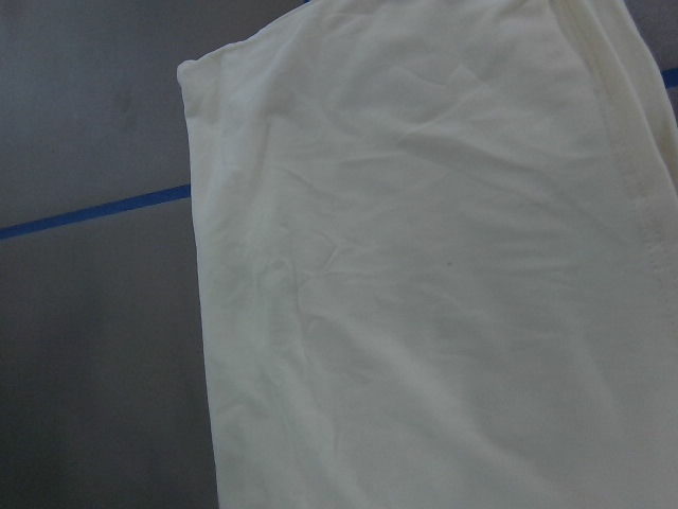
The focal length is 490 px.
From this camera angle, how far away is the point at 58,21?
45.0cm

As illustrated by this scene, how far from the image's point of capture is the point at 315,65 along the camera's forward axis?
339 millimetres

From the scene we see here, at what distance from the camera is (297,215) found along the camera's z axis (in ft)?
1.08

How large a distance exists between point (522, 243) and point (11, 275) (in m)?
0.43

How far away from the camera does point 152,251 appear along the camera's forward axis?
37.8 cm

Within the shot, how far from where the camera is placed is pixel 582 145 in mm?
269

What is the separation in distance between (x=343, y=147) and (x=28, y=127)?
12.59 inches

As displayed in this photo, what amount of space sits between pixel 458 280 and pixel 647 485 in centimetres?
13.6

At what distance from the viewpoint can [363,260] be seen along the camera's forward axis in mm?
311

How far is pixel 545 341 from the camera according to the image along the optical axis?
0.863 feet

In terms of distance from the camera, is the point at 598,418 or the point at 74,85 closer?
the point at 598,418

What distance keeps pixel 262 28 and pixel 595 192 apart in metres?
0.26

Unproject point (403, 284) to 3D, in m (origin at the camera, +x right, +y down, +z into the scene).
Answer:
(0.038, 0.019, 0.300)

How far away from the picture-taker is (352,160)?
12.60 inches

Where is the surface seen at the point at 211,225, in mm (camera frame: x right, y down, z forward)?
(-94, -20, 357)

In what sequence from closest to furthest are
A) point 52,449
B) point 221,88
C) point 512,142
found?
point 512,142, point 221,88, point 52,449

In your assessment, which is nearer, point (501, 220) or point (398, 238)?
point (501, 220)
